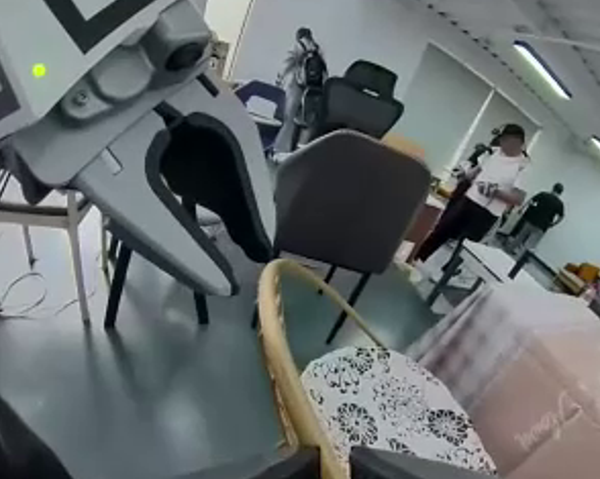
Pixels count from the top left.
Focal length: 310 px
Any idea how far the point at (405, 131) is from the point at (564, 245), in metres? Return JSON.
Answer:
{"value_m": 3.54}
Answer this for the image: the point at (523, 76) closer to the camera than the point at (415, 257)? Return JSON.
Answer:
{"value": false}
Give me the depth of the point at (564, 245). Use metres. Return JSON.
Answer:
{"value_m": 4.44}
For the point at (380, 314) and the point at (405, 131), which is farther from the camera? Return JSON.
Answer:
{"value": "point at (405, 131)"}
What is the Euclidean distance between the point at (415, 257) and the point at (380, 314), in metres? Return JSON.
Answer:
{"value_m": 1.15}
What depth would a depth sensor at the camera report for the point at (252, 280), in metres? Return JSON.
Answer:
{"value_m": 1.44}
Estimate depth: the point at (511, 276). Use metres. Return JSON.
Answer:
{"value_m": 1.34}
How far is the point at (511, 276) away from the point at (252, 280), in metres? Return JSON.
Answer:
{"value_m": 1.30}
